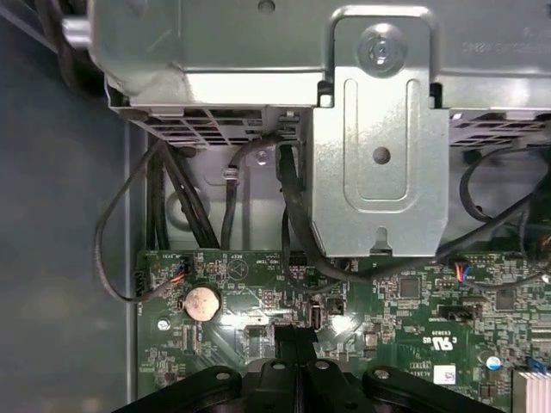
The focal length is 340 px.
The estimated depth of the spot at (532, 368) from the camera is 7.9 inches.
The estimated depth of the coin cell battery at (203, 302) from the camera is 7.8 inches.
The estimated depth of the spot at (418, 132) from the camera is 4.7 inches.
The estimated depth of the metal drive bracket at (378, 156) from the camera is 4.7 inches.
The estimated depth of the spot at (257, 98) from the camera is 4.8 inches.
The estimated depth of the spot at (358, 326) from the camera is 8.0 inches.
